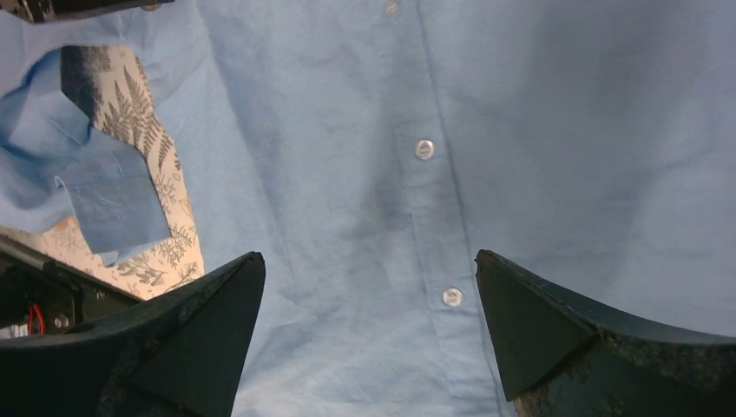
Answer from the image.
### Does the end effector have to travel left to line up with the button placket at 425,149? True or false?
false

### Compute the distance along the gripper's forward axis from the finger tips to the button placket at 425,149. A rough figure will do.
89 mm

